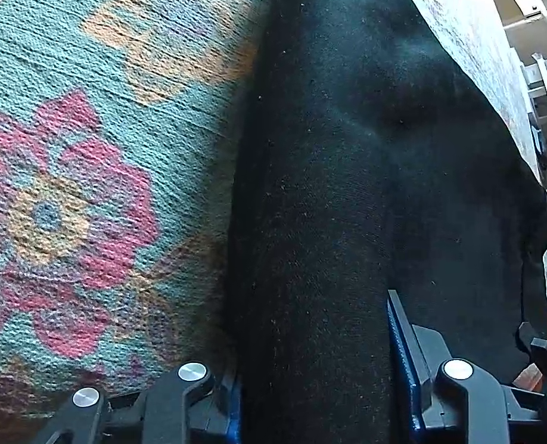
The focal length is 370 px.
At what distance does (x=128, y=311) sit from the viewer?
3.90 inches

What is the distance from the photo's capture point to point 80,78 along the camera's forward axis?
94 mm

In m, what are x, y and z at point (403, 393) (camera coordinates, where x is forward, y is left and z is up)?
(0.082, -0.032, -0.045)

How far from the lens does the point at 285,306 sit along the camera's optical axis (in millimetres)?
97

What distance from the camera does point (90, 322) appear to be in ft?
0.30

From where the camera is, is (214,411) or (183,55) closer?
(214,411)

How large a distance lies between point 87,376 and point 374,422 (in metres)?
0.08

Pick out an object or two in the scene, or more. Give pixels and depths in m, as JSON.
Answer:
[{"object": "black knitted pants", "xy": [371, 192], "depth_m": 0.121}, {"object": "floral teal bedspread", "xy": [24, 108], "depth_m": 0.082}]

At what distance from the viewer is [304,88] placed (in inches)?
4.86

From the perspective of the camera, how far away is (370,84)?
0.484ft

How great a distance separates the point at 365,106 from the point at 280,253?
7.7 centimetres

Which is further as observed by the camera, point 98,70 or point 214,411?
point 98,70

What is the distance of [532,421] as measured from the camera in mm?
61

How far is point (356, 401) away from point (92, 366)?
7.2 cm

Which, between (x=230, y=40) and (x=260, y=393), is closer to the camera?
(x=260, y=393)

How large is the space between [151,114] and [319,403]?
0.324 feet

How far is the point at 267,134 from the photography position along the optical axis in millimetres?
118

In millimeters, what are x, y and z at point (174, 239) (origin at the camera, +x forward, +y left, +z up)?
(113, 31, -6)
